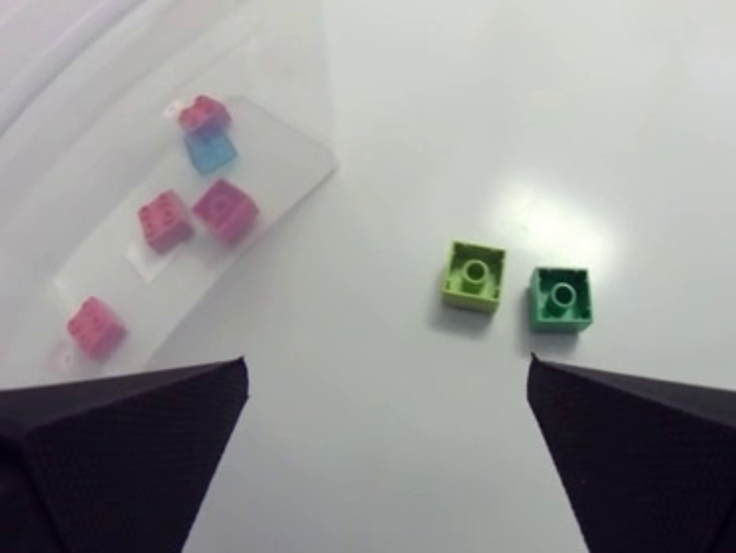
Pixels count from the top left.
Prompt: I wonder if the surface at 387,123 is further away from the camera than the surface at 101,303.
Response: yep

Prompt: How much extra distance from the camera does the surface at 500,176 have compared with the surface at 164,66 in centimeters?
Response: 14.2 centimeters

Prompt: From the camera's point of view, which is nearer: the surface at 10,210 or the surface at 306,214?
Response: the surface at 10,210

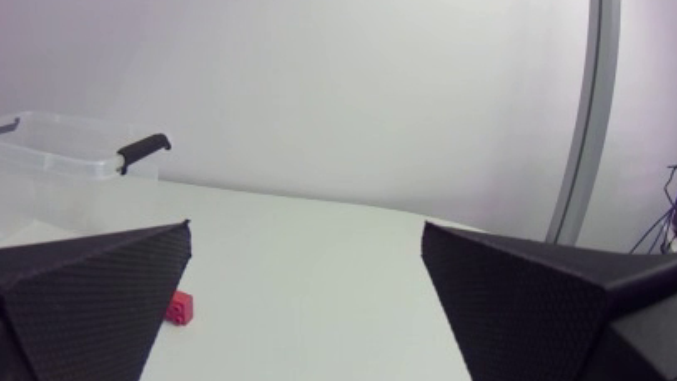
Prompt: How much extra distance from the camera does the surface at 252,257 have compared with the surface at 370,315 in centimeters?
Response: 9.4 centimeters

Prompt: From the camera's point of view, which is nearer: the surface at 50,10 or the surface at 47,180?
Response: the surface at 47,180

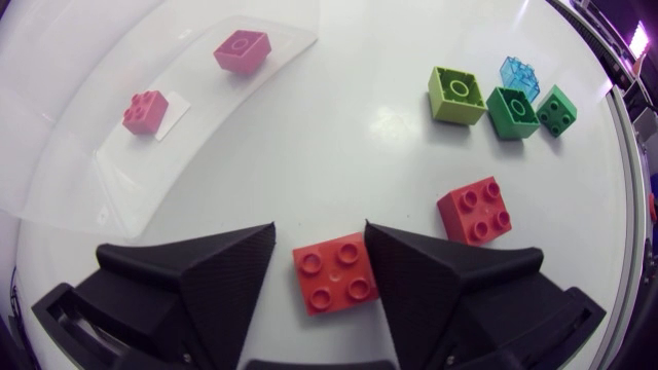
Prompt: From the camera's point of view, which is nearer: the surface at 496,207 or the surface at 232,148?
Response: the surface at 496,207

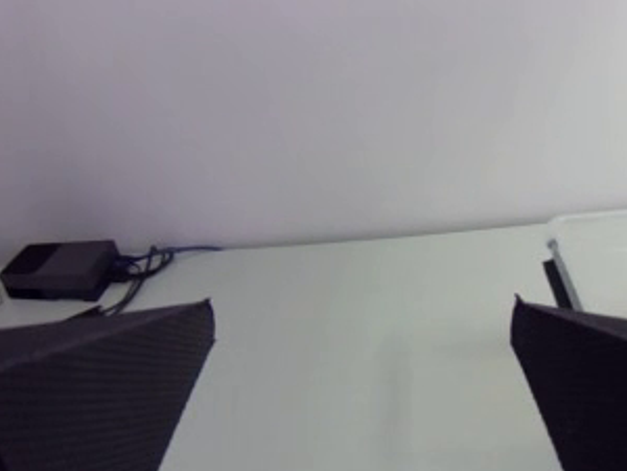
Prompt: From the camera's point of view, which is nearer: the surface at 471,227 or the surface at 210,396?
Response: the surface at 210,396

